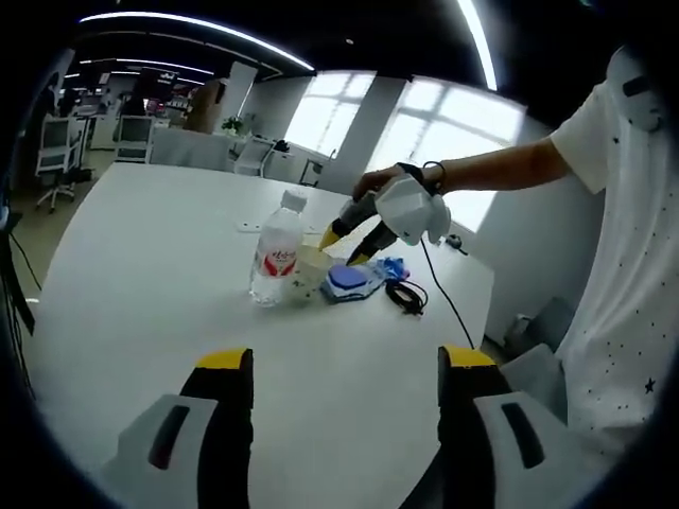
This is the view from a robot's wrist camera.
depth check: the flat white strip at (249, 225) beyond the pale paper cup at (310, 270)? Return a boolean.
True

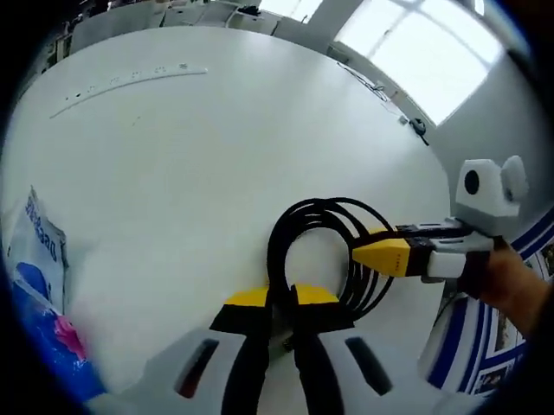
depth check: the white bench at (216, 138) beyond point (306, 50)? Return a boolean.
False

